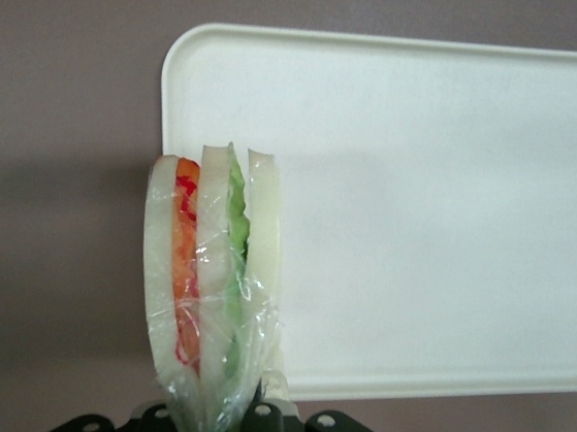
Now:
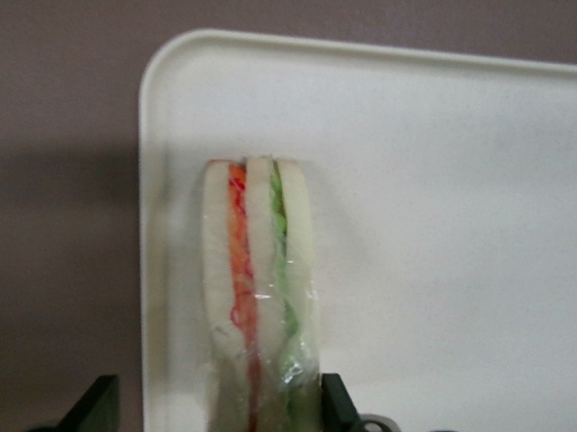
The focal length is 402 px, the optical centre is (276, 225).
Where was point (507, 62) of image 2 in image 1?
[445, 44]
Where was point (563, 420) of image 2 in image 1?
[504, 333]
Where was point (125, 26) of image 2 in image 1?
[145, 23]
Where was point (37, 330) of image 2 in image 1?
[78, 274]
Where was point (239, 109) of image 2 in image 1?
[238, 87]
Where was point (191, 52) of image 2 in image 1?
[198, 42]
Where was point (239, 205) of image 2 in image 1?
moved
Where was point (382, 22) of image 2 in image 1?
[347, 15]
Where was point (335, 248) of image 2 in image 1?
[318, 198]
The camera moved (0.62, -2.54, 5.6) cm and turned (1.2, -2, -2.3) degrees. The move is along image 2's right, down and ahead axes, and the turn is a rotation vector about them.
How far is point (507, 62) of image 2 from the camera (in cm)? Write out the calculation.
Same point in image 1: (445, 44)
Lens distortion: small
With the camera's turn undone = (445, 44) rotated by (-1.2, 2, 2.3) degrees = (467, 59)
Disparity in x = 467 - 507 = -40 px
Pixels from centre = 467 - 276 = 191 px
Depth = (focal length × move right - pixels from centre × move ahead) / disparity = (402 × 0.62 - 191 × 5.6) / (-40) = (249.24 - 1069.6) / (-40) = -820.36 / (-40) = 20.5 cm
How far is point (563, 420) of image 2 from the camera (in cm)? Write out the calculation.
Same point in image 1: (504, 333)
Lens distortion: small
With the camera's turn undone = (504, 333) rotated by (-1.2, 2, 2.3) degrees = (520, 354)
Disparity in y = 354 - 420 = -66 px
Pixels from centre = 354 - 225 = 129 px
Depth = (focal length × move down - pixels from centre × move ahead) / disparity = (402 × (-2.54) - 129 × 5.6) / (-66) = (-1021.08 - 722.4) / (-66) = -1743.48 / (-66) = 26.4 cm
